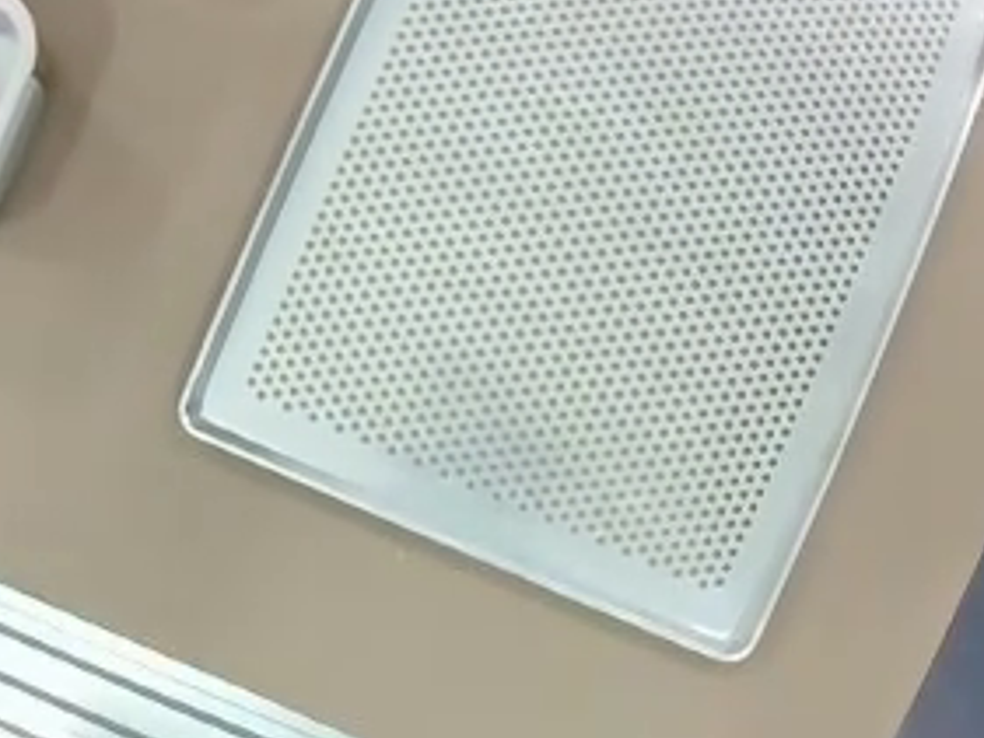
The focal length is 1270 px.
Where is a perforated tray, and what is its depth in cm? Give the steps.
Position in the image: (593, 225)
Endpoints: (329, 62), (898, 306)
Apparent size = √((898 − 329)² + (306 − 62)²) = 619 px
Physical size ≈ 30.8 cm
Distance from the camera = focal length × physical size / apparent size = 1270 × 30.8 / 619 = 63.2 cm
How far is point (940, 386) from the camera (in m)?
0.609
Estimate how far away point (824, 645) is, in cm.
61.9
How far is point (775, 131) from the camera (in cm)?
60.1
